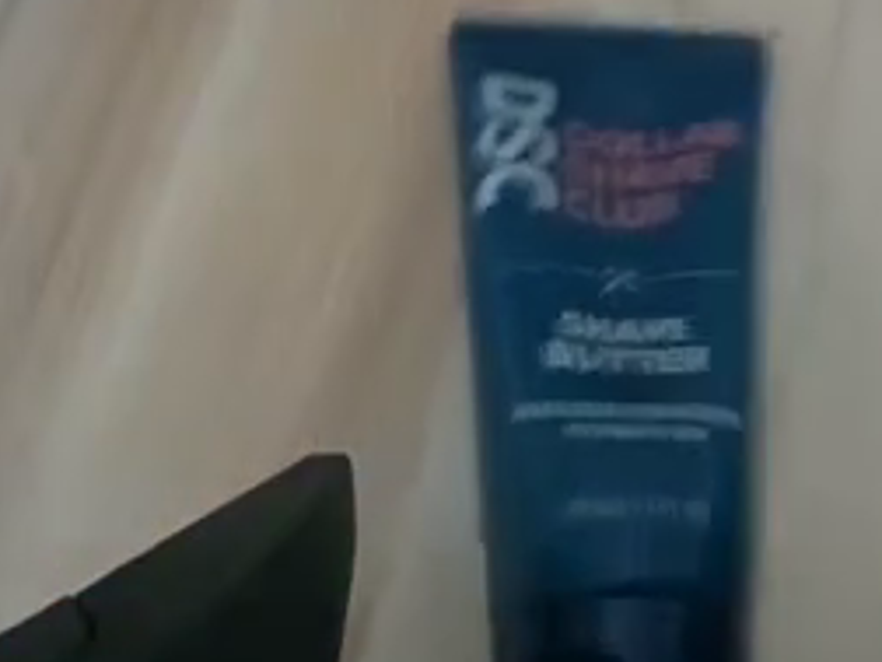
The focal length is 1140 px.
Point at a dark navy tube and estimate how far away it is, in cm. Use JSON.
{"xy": [607, 113], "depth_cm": 15.4}
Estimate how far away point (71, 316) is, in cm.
14.8
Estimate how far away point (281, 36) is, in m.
0.166
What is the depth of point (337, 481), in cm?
9.8
